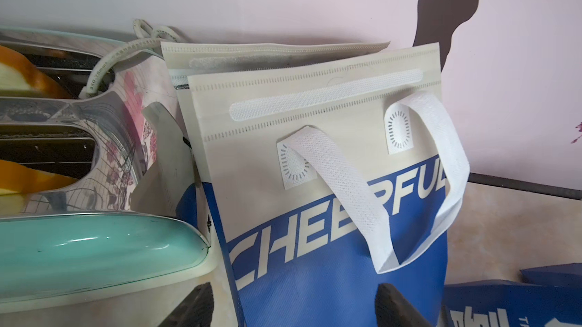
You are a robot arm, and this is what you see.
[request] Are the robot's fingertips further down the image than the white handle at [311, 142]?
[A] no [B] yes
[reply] B
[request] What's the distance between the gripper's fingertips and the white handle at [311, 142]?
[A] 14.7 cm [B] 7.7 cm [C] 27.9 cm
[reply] B
